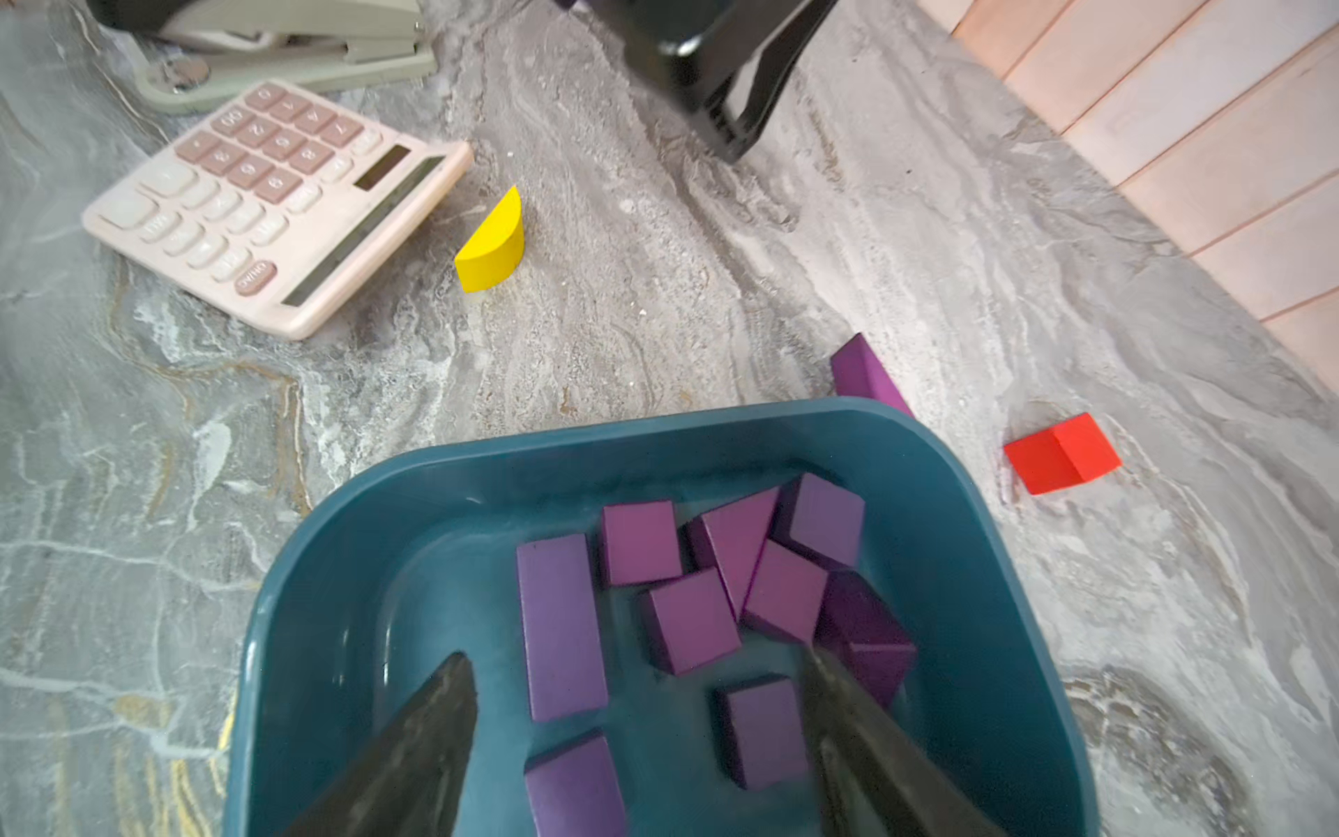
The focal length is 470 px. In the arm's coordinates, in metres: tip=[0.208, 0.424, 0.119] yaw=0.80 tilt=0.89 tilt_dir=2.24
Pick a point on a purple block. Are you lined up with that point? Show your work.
Purple block: at (565, 660)
Going straight down, the gripper lands at: (604, 656)
Error right in the picture ≈ -0.016 m
Error up in the picture ≈ -0.001 m
Picture right, in the arm's axes = (cos(yaw), sin(yaw)) = (cos(0.80), sin(0.80)) = (0.697, 0.717)
Picture up, in the arm's axes = (-sin(yaw), cos(yaw)) = (-0.717, 0.697)
Move = error right × picture right + error up × picture up = -0.016 × (0.697, 0.717) + (-0.001) × (-0.717, 0.697) = (-0.010, -0.012) m
New position = tip + move = (0.208, 0.424) + (-0.010, -0.012) = (0.198, 0.412) m
Length of the move = √((-0.010)² + (-0.012)²) = 0.016 m
Lined up (within 0.02 m)? 0.016 < 0.02, so yes
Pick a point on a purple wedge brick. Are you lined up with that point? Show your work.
Purple wedge brick: at (862, 635)
Going straight down, the gripper lands at: (604, 656)
Error right in the picture ≈ 0.103 m
Error up in the picture ≈ 0.008 m
Picture right, in the arm's axes = (cos(yaw), sin(yaw)) = (cos(0.80), sin(0.80)) = (0.697, 0.717)
Picture up, in the arm's axes = (-sin(yaw), cos(yaw)) = (-0.717, 0.697)
Move = error right × picture right + error up × picture up = 0.103 × (0.697, 0.717) + 0.008 × (-0.717, 0.697) = (0.066, 0.079) m
New position = tip + move = (0.208, 0.424) + (0.066, 0.079) = (0.274, 0.503) m
Length of the move = √(0.066² + 0.079²) = 0.103 m
Lined up (within 0.02 m)? 0.103 ≥ 0.02, so no
